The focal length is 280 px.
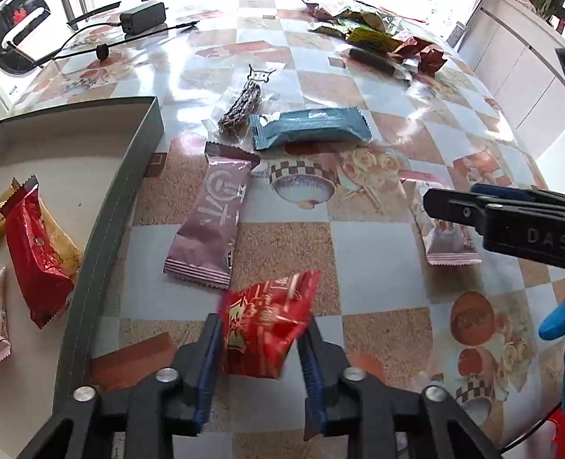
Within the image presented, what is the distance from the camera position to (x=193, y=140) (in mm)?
203

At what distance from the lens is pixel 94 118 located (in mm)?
183

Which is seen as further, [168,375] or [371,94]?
[371,94]

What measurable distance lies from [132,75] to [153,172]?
0.163m

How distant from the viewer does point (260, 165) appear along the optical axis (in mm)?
197

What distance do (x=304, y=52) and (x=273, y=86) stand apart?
95 mm

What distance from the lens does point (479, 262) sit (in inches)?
6.77

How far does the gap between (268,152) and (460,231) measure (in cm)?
15.4

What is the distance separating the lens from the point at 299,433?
119 mm

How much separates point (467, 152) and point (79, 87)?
0.446m

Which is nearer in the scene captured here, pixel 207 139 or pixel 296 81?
pixel 207 139

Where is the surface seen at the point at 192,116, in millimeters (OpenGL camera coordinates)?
(-74, 97, -216)

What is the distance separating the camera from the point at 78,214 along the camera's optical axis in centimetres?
15.9

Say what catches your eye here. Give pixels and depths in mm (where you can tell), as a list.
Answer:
- tray [116, 197]: 142 mm
- red snack [266, 319]

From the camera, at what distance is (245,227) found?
0.568ft

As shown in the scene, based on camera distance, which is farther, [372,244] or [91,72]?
[91,72]

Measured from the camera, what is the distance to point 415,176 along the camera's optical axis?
0.214 meters

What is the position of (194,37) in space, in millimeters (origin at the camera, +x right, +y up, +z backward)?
(-110, 262, -296)
